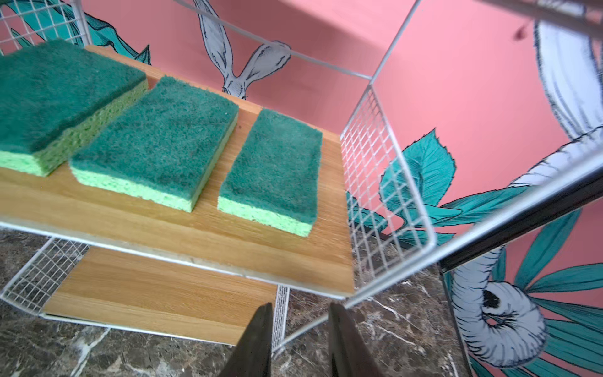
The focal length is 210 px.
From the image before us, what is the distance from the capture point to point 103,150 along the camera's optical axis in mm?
131

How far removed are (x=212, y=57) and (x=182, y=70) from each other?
69 millimetres

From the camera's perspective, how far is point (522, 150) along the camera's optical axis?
39.5cm

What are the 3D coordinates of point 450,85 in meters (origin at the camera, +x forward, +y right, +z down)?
(0.350, 0.251, -0.169)

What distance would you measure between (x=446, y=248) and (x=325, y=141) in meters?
0.181

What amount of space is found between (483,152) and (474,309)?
364 millimetres

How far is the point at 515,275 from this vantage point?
464 millimetres

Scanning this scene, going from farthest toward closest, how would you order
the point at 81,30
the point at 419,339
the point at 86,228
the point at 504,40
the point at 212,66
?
the point at 419,339
the point at 212,66
the point at 504,40
the point at 81,30
the point at 86,228

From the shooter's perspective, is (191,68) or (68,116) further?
(191,68)

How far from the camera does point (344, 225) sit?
18.5cm

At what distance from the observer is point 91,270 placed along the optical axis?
30.0 centimetres

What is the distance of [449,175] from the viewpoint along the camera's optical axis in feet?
1.489

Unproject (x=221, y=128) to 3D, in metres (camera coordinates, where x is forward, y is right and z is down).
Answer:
(0.179, -0.065, -0.052)

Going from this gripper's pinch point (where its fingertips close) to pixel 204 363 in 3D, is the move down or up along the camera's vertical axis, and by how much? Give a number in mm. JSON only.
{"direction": "down", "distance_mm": 169}

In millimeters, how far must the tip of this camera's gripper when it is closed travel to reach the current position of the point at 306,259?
60

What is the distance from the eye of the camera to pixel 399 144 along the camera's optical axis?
429 mm

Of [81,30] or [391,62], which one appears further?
[391,62]

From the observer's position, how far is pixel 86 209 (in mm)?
127

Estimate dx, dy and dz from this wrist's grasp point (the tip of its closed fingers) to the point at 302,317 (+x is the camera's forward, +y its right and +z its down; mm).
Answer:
(281, 7, 152)

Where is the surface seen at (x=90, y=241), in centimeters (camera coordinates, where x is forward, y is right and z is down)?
(12.1, -12.0, 2.5)

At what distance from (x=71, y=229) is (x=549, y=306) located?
68.8 cm

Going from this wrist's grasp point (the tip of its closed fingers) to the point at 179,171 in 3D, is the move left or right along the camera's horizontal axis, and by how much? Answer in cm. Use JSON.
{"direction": "left", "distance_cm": 7.8}

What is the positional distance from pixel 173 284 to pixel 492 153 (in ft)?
1.991

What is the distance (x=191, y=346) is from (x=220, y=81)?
41.8cm

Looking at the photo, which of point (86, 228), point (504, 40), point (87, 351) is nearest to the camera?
point (86, 228)

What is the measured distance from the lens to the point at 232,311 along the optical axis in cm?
33.1

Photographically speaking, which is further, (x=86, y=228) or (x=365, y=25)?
(x=365, y=25)
